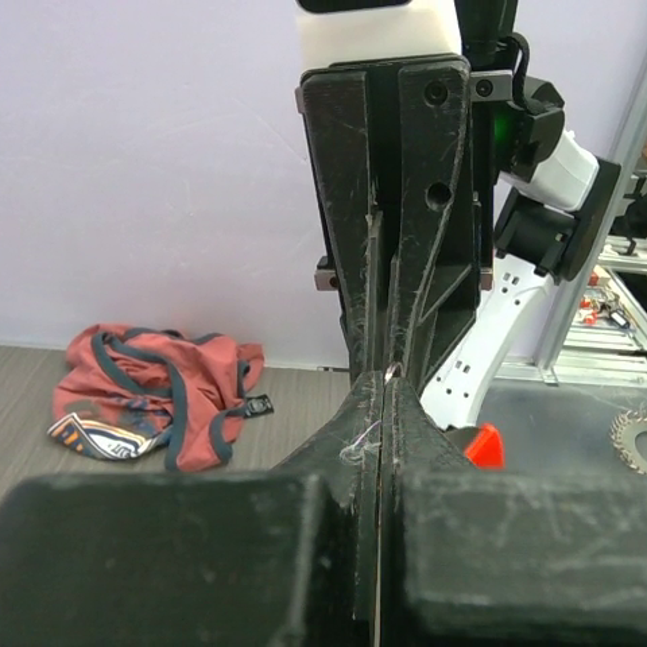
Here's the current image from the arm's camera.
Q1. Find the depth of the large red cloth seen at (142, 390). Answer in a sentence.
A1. The large red cloth seen at (142, 390) lies at roughly 68.6 cm from the camera.

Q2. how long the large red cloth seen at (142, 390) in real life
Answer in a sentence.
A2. Based on the photo, the length of the large red cloth seen at (142, 390) is estimated at 23.4 cm.

